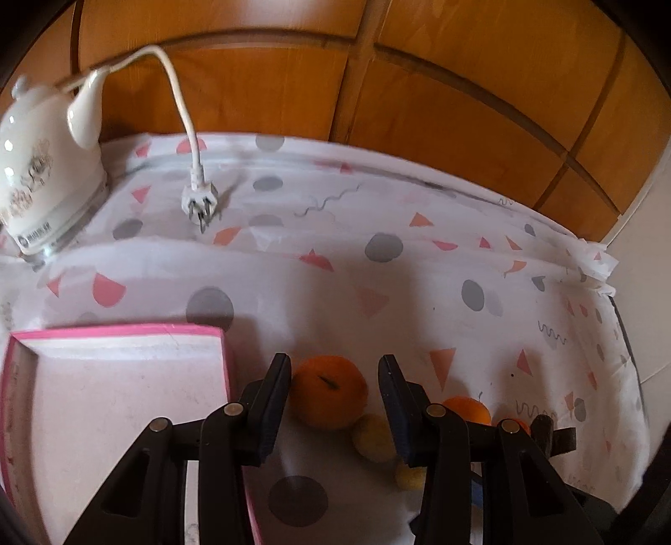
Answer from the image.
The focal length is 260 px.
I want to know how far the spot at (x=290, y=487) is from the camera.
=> 0.102 m
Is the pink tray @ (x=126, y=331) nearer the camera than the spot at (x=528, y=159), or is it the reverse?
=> The pink tray @ (x=126, y=331)
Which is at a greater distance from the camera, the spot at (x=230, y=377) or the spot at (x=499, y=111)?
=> The spot at (x=499, y=111)
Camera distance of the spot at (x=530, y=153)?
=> 0.264 m
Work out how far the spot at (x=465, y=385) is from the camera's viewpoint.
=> 0.163 m
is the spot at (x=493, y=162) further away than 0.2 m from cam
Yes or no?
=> Yes
